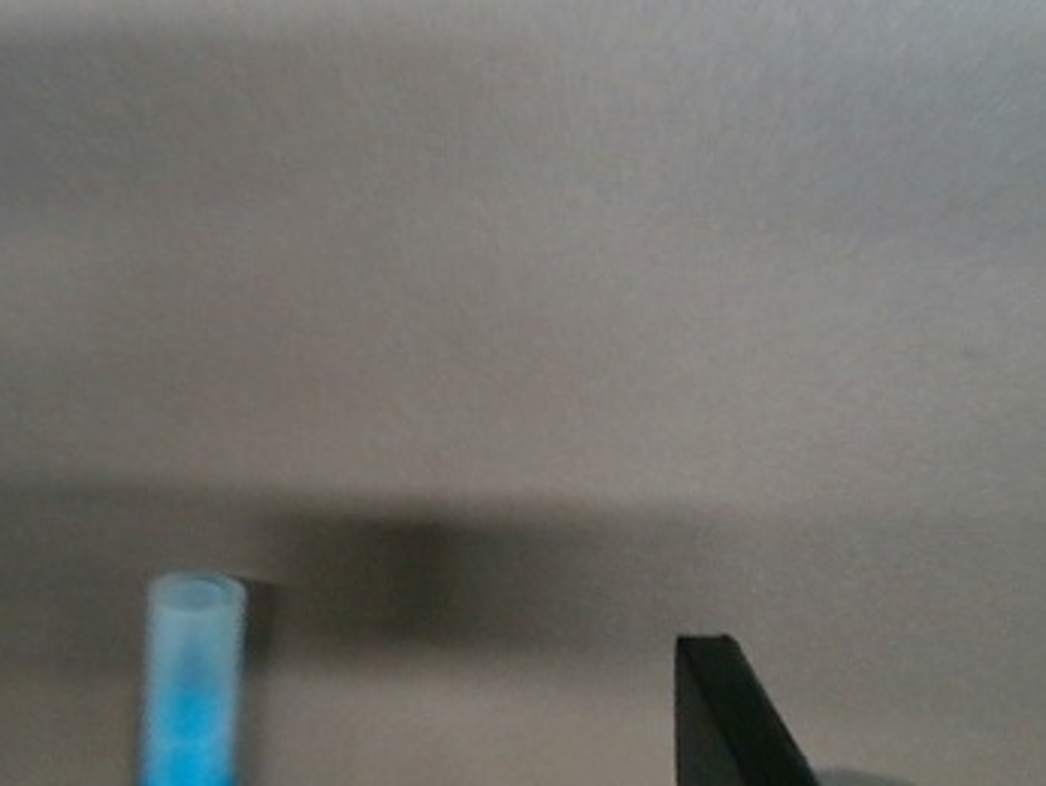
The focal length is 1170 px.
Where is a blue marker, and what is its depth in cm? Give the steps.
Location: (198, 609)
Opposite edges: (144, 762), (232, 766)
Apparent size = sqrt((232 - 144)^2 + (766 - 762)^2) = 88 px
True size ≈ 1.5 cm
Distance = focal length * true size / apparent size = 1170 * 1.5 / 88 = 19.9 cm
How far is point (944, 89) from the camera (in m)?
0.178
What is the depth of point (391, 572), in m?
0.196
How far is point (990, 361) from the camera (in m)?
0.186
